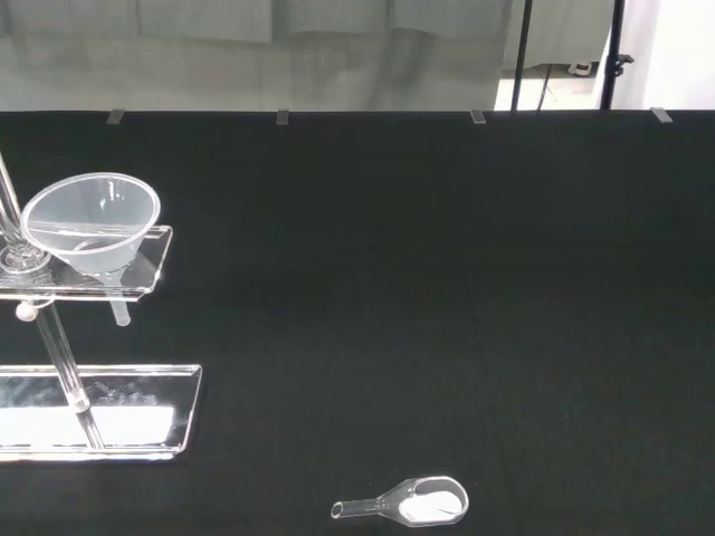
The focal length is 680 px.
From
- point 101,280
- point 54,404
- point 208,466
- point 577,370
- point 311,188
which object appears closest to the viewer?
point 101,280

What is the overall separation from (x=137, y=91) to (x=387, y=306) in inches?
33.23

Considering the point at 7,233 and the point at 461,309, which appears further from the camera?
the point at 461,309

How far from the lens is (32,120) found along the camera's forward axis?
101.6 centimetres

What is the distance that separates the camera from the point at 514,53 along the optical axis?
6.807ft

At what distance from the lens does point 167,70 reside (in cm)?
130.3

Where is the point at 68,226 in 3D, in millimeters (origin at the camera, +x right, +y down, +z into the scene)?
(-213, -32, 502)

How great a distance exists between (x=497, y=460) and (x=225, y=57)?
0.98 metres

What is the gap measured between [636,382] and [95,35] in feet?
3.60

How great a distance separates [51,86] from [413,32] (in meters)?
0.69

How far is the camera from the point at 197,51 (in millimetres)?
1284

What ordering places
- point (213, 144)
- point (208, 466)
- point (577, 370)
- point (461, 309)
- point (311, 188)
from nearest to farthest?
point (208, 466) < point (577, 370) < point (461, 309) < point (311, 188) < point (213, 144)

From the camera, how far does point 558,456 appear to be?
0.59 meters

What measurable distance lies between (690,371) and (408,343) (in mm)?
273

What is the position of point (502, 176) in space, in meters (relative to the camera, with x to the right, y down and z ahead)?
(0.192, -0.126, 0.925)

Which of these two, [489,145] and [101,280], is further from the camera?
[489,145]

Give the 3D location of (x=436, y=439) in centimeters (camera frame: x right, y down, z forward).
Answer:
(6.6, 14.9, 59.8)

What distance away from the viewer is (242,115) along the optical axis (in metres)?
1.05

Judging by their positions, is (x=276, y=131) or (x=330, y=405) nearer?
(x=330, y=405)

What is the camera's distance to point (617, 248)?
0.81m

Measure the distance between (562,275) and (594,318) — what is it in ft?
0.23

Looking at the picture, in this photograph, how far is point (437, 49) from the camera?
1.32 m

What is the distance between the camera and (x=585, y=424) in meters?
0.61
